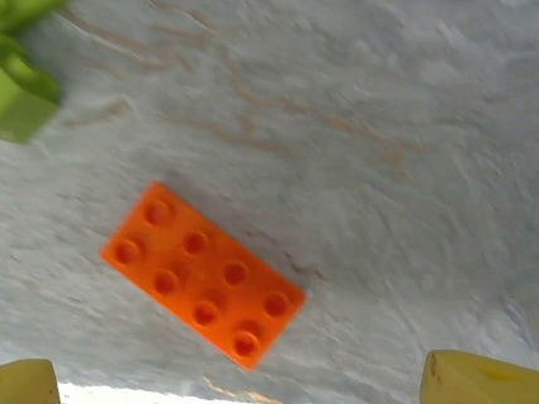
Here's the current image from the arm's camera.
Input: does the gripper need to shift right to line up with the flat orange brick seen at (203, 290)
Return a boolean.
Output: false
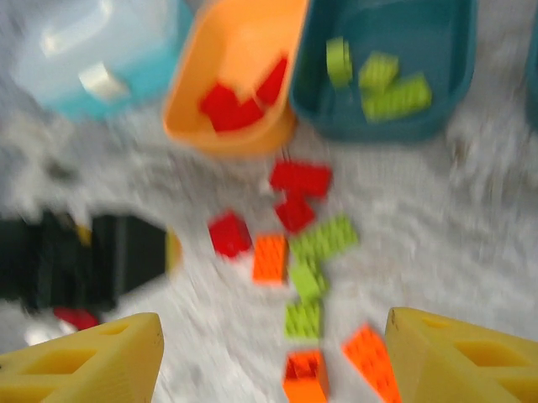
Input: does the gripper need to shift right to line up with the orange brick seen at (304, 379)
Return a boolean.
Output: true
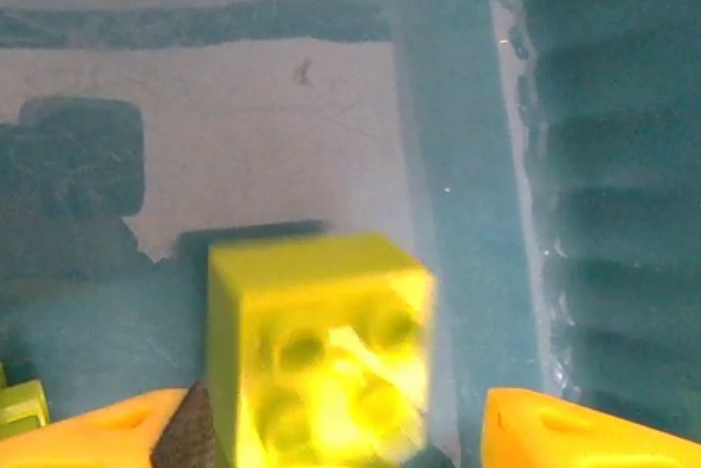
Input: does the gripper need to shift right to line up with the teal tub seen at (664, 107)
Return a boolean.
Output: true
